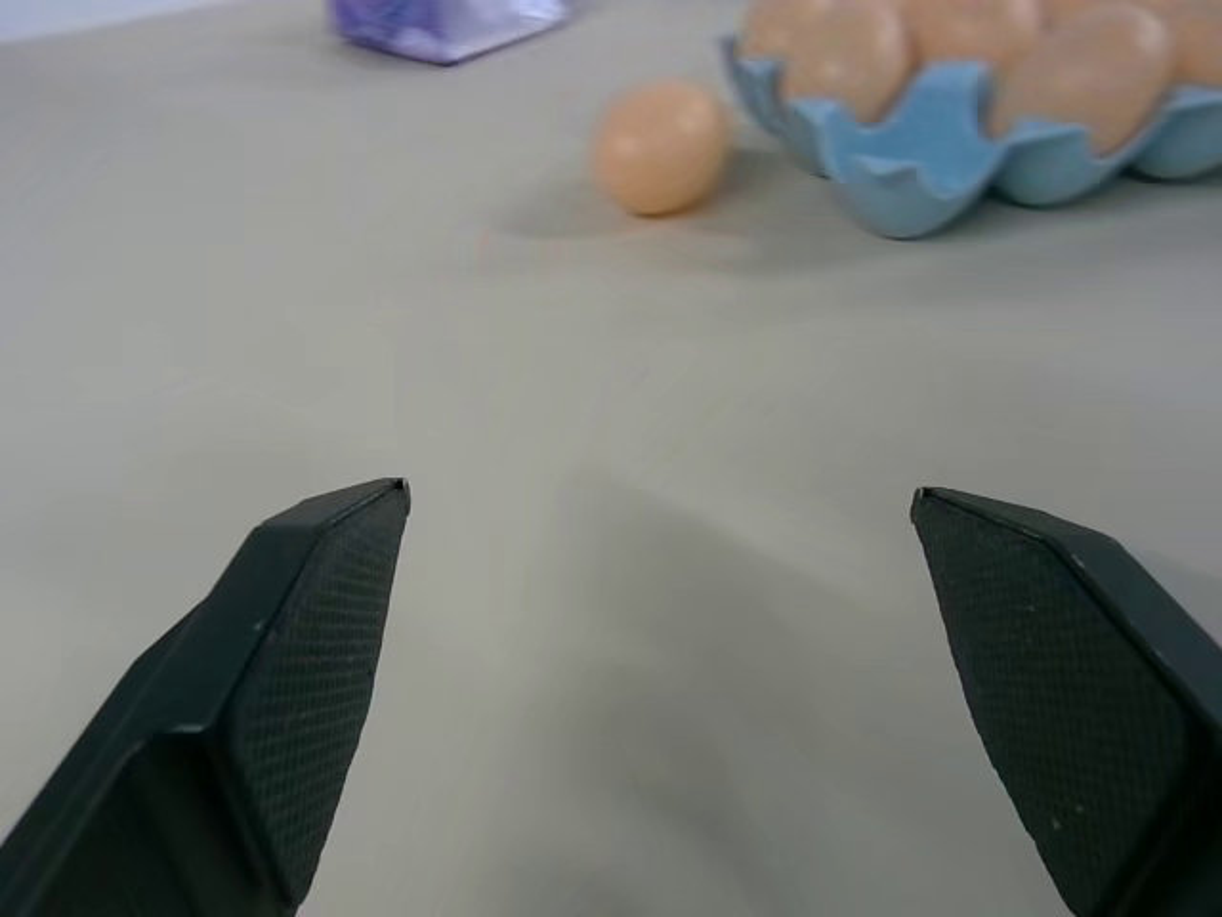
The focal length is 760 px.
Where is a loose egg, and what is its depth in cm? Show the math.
Pixel: (657, 146)
Edge pixels: (590, 149), (732, 149)
Span in pixels = 732 − 590 = 142 px
Real span ≈ 4.6 cm
Distance = focal length × real span / span in pixels = 760 × 4.6 / 142 = 24.6 cm
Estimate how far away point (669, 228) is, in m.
0.26
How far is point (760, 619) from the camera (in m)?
0.13
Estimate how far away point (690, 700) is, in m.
0.12
